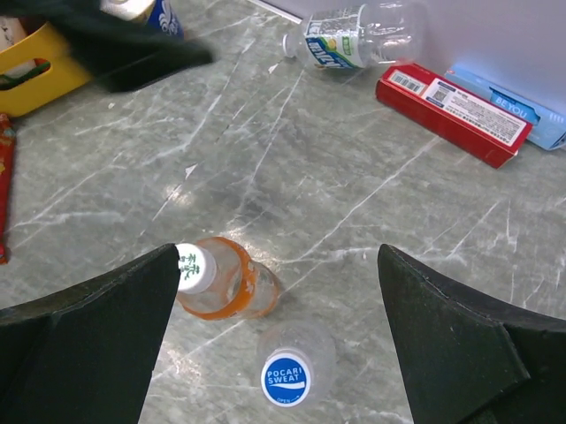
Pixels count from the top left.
Question: Should the camera pan right to bring the white cap seen at (x=197, y=264) to the centre of the shot?
1. no
2. yes
Answer: 1.

Question: Would the left arm have the shorter reach to the light blue box seen at (x=546, y=134), if arms stood at the photo's left and right edges?
1. no
2. yes
Answer: 1.

